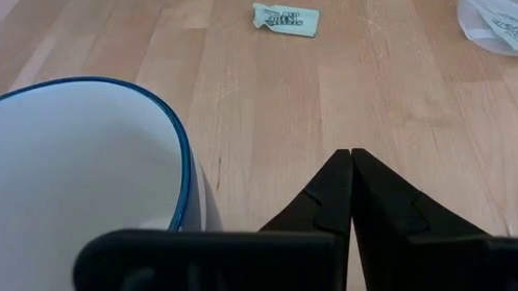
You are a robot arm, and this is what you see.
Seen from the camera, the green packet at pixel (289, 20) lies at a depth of 0.30 m.
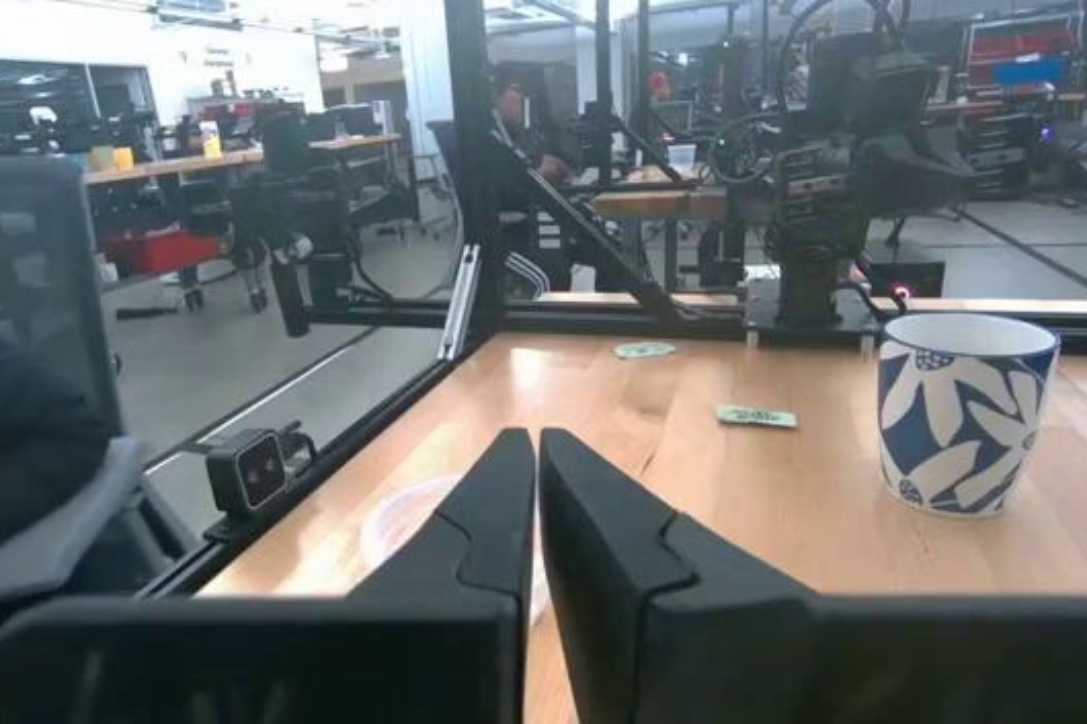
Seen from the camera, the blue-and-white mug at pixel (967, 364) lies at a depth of 0.36 m.
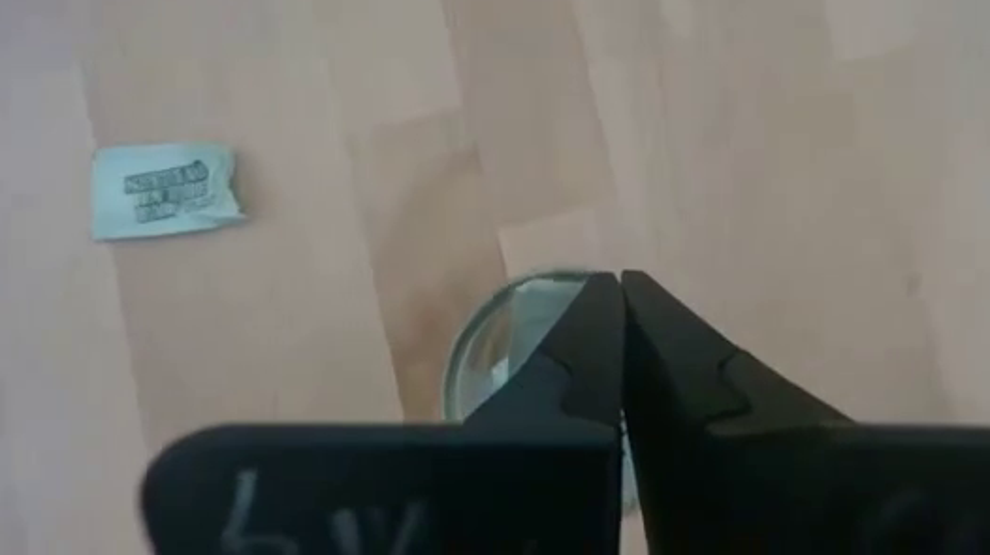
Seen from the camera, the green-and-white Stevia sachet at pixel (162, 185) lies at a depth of 0.23 m.
